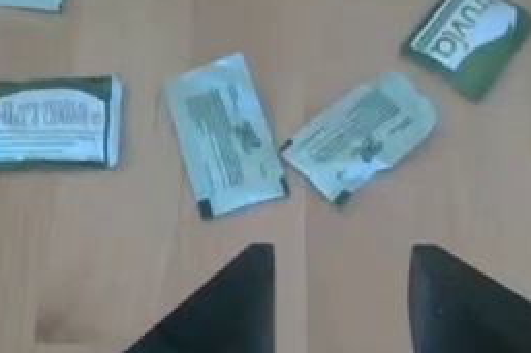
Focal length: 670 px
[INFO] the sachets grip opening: 3.5 centimetres.
